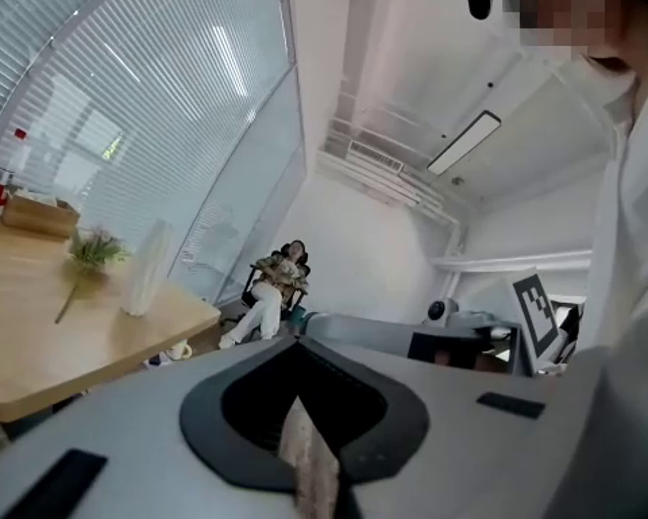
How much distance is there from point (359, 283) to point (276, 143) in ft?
8.889

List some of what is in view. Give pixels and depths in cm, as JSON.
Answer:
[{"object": "ceiling lamp", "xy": [462, 143], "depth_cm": 187.1}]

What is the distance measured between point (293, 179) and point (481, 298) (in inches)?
134.01

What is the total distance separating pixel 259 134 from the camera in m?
1.381

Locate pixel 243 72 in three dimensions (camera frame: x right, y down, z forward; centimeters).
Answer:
(-43.8, -109.1, 84.2)

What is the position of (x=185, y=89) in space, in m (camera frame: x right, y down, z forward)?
(-0.594, -0.748, 0.592)

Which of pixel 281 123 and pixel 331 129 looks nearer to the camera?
pixel 281 123

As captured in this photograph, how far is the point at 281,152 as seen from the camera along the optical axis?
194.7 cm

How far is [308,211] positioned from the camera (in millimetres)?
3666

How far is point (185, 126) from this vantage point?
0.715m

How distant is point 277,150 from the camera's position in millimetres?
1835

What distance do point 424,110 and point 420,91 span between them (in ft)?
1.009

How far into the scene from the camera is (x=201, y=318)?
19.36 inches

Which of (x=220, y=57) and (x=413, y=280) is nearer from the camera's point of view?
(x=220, y=57)

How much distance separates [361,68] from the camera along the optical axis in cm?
207.3

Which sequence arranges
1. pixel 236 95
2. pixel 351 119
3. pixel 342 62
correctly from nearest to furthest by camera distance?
pixel 236 95 → pixel 342 62 → pixel 351 119

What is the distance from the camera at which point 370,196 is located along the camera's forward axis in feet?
12.677

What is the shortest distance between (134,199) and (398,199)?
386.5 cm
